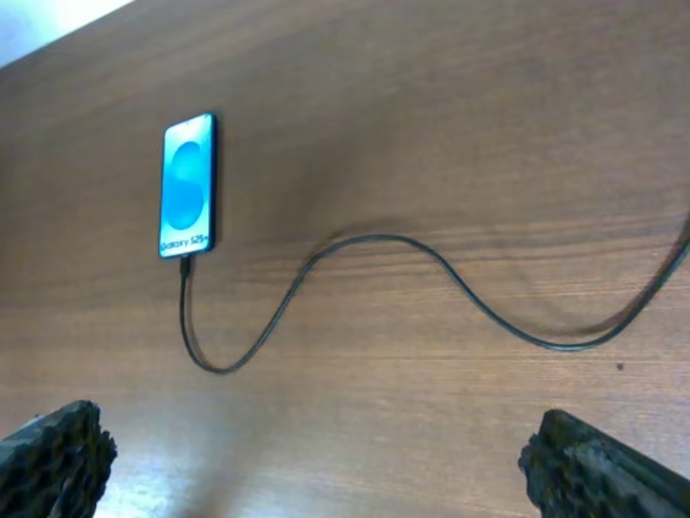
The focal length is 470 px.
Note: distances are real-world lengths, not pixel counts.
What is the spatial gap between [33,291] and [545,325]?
0.621 metres

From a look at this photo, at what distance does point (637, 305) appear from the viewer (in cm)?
32.1

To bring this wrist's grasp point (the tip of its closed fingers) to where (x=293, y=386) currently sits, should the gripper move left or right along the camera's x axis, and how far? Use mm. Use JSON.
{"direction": "left", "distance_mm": 41}

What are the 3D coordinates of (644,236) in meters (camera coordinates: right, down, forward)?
(0.205, -0.015, 0.328)

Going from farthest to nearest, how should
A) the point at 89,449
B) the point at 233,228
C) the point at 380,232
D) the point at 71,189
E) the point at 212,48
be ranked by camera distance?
1. the point at 71,189
2. the point at 212,48
3. the point at 233,228
4. the point at 380,232
5. the point at 89,449

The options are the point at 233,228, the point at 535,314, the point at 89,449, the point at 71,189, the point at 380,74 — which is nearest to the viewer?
the point at 89,449

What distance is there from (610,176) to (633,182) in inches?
0.59

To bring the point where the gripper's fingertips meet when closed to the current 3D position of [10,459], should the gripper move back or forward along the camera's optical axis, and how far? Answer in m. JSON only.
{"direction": "back", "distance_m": 0.028}

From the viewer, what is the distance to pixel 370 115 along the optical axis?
43.9cm

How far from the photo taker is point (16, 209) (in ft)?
2.169

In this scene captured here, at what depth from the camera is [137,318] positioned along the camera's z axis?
514 millimetres

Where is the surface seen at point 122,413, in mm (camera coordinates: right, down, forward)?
(-243, 169, 496)

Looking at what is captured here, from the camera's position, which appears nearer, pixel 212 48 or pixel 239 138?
pixel 239 138

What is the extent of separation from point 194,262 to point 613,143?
0.396m

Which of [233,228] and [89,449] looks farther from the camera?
[233,228]

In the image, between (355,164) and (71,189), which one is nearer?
(355,164)

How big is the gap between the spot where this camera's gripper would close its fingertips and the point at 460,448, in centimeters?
29.2

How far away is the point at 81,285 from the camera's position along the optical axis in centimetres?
56.5

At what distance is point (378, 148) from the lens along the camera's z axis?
0.428m

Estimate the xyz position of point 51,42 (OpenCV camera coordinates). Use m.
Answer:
(-0.466, -0.343, 0.709)

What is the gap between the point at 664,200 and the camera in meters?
0.327

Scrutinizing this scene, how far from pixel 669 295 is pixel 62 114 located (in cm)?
75.3

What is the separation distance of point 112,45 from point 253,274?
17.08 inches

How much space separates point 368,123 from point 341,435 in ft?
0.917

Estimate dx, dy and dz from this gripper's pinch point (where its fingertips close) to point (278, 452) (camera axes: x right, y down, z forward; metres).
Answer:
(-0.055, 0.137, 0.316)

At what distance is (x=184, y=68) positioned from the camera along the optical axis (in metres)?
0.562

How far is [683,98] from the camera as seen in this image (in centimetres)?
33.5
